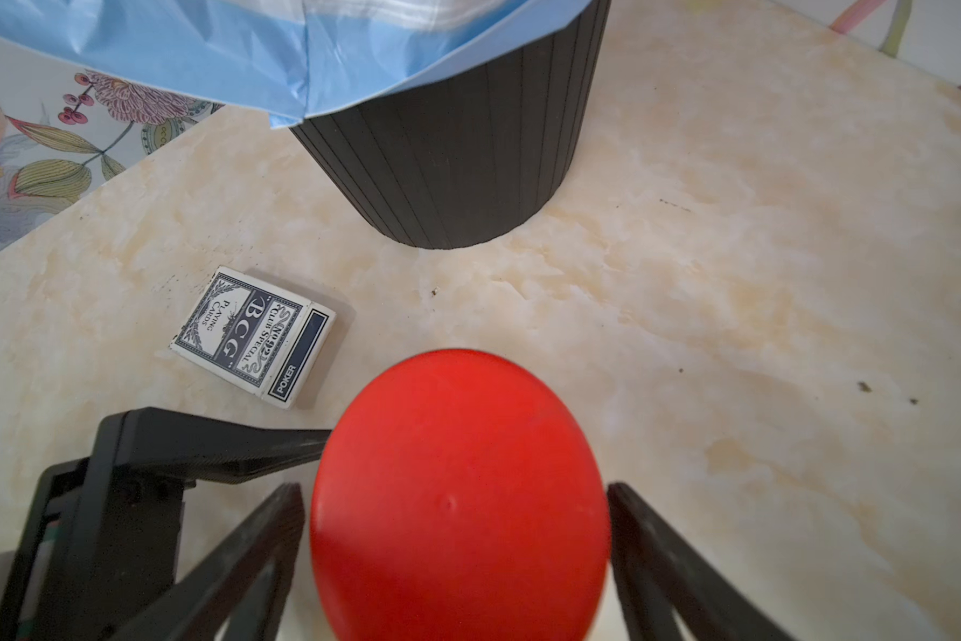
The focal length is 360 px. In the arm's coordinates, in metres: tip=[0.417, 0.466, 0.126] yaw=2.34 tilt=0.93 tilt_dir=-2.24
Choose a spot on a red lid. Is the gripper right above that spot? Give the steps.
Red lid: pixel (461, 525)
Spot straight below the gripper: (453, 510)
Gap right in the image ~ 0.005 m
Gap up in the image ~ -0.002 m
Image right, in the arm's axes = (cos(yaw), sin(yaw)) = (cos(2.34), sin(2.34)) = (-0.696, 0.718)
Image up, in the arm's axes = (-sin(yaw), cos(yaw)) = (-0.718, -0.696)
Move = gap right * image right + gap up * image up = 0.005 * (-0.696, 0.718) + (-0.002) * (-0.718, -0.696) = (-0.002, 0.005) m
Goal = tip + move = (0.417, 0.466) + (-0.002, 0.005) = (0.415, 0.471) m
Length of the move = sqrt((-0.002)**2 + 0.005**2) = 0.005 m
Lined up (within 0.02 m)? 0.005 < 0.02, so yes
